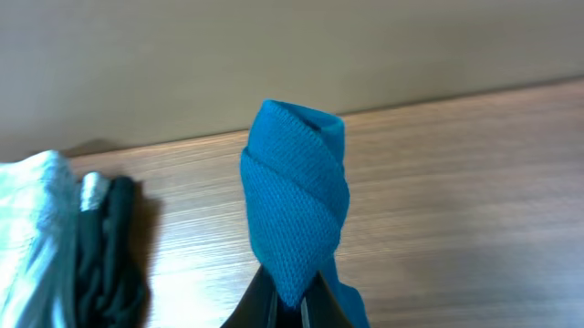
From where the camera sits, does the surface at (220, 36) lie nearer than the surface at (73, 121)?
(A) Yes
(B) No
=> (A)
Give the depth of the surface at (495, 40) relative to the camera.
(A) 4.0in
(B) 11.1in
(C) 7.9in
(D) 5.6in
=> (B)
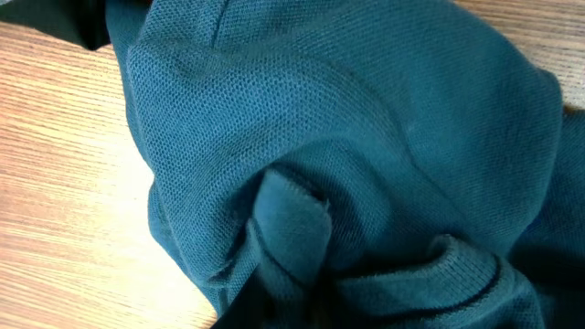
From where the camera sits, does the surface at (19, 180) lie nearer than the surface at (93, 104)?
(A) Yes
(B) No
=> (B)
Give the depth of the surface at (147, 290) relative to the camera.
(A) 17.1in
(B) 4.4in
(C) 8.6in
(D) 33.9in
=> (C)
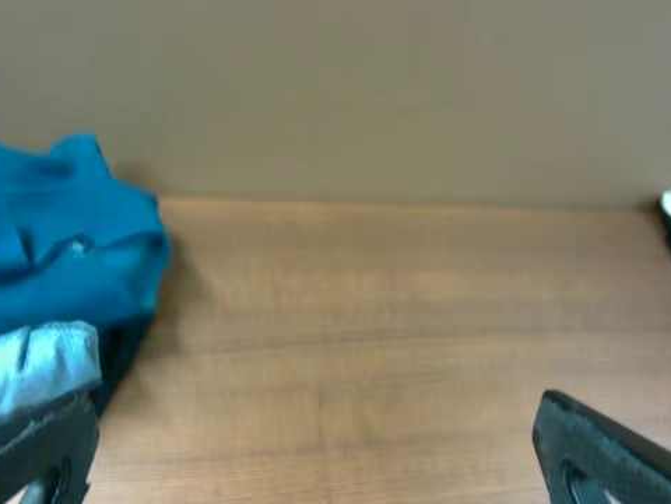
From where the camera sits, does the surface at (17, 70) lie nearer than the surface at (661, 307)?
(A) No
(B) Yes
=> (B)
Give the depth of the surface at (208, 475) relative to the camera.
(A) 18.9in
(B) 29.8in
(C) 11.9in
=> (C)
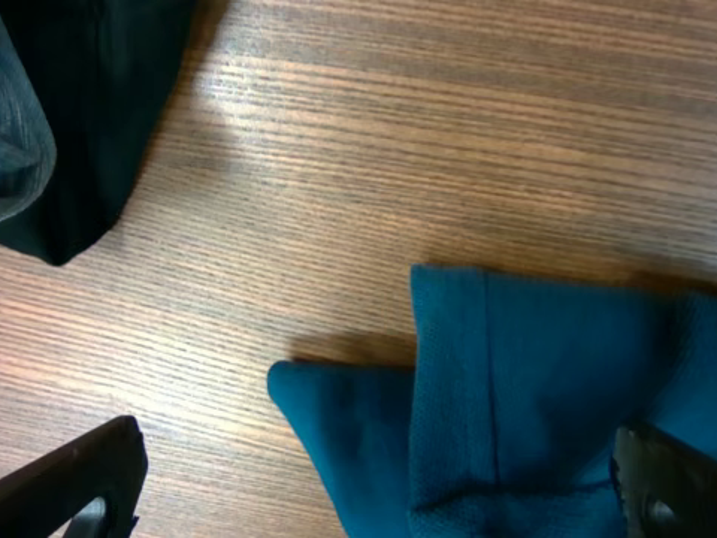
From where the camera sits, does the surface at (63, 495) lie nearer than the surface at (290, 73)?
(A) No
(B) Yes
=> (B)
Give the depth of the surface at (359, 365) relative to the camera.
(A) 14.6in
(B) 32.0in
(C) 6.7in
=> (C)
